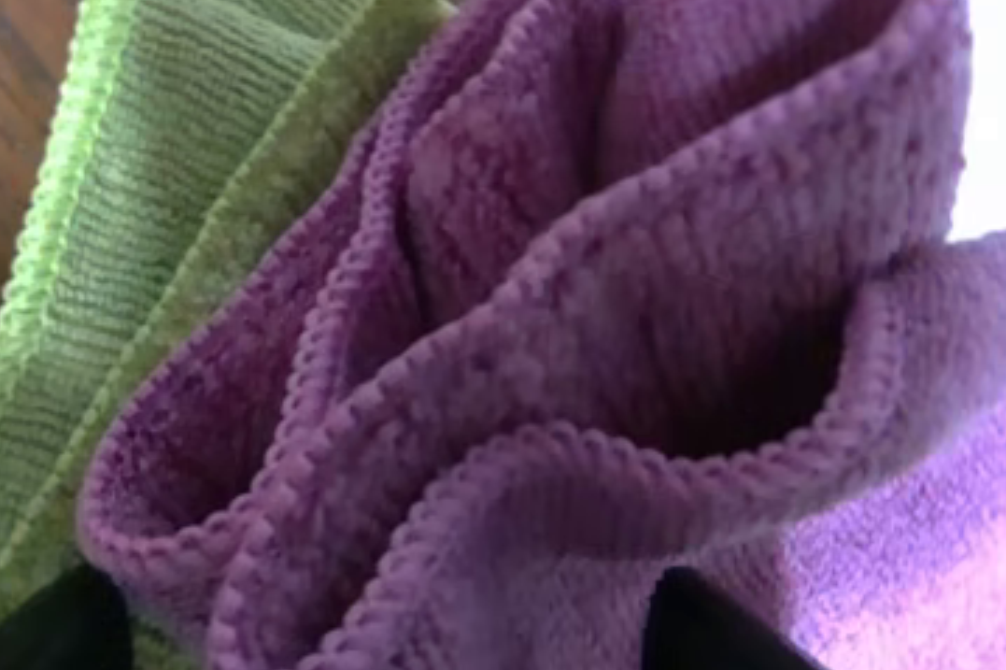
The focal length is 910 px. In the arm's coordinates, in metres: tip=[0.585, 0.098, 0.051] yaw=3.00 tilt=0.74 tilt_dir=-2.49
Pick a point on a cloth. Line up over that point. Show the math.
Cloth: at (615, 346)
Where the gripper would land: (368, 609)
Offset right in the image ≈ 0.013 m
Offset up in the image ≈ 0.028 m
Image right, in the arm's axes = (cos(yaw), sin(yaw)) = (cos(3.00), sin(3.00)) = (-0.990, 0.141)
Image up, in the arm's axes = (-sin(yaw), cos(yaw)) = (-0.141, -0.990)
Move = offset right · image right + offset up · image up = 0.013 · (-0.990, 0.141) + 0.028 · (-0.141, -0.990) = (-0.017, -0.026) m
Goal = tip + move = (0.585, 0.098) + (-0.017, -0.026) = (0.568, 0.072) m
Length of the move = √((-0.017)² + (-0.026)²) = 0.031 m
Lined up before the move (within 0.02 m)? 0.031 ≥ 0.02, so no
